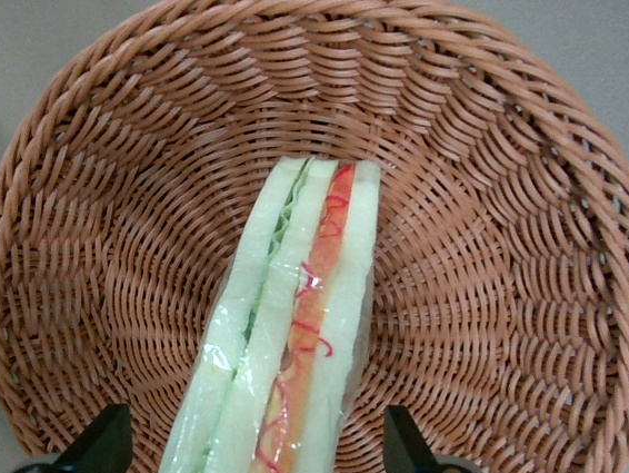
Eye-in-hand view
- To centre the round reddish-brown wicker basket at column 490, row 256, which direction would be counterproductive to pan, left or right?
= left
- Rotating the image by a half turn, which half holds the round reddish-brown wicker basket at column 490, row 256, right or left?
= left
